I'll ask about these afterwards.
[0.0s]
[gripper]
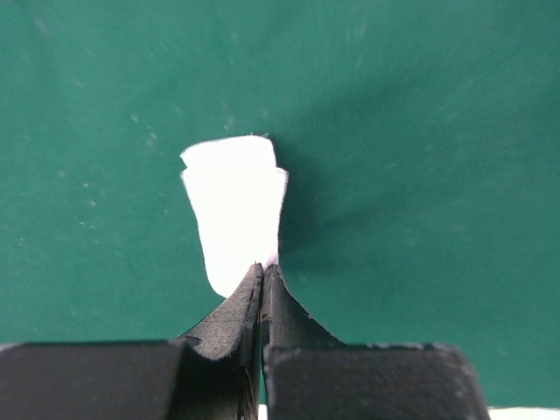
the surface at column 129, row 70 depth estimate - 0.161 m
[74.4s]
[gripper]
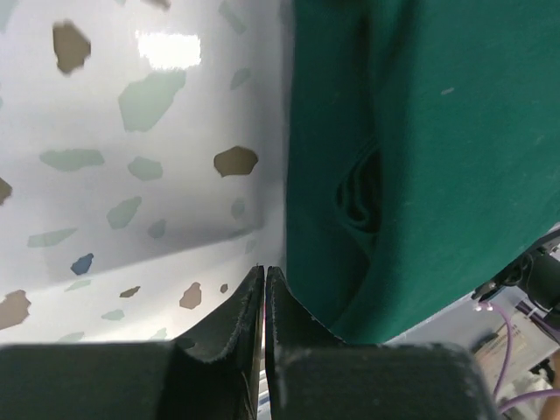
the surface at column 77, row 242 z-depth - 0.122 m
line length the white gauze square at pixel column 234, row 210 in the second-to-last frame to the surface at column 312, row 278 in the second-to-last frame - 0.064 m
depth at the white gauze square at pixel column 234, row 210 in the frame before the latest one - 0.142 m
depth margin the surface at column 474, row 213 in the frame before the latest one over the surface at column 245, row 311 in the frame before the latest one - 0.056 m
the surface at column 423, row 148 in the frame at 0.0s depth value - 0.144 m
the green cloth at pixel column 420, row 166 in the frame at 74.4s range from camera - 0.092 m
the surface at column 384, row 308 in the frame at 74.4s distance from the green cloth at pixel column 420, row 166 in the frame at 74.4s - 0.051 m
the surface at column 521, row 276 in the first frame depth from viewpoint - 0.154 m
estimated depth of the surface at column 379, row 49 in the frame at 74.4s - 0.081 m
